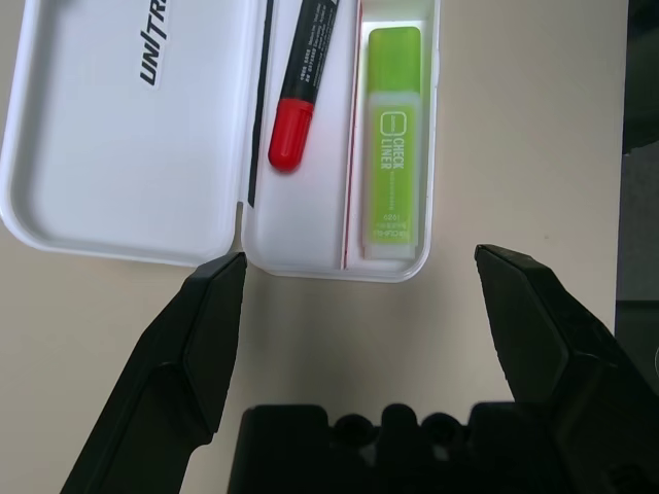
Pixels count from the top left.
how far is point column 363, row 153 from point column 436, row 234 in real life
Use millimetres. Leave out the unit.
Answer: 51
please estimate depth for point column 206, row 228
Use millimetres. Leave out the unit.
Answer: 181
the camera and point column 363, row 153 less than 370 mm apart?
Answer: Yes.
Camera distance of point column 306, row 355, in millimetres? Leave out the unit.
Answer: 191
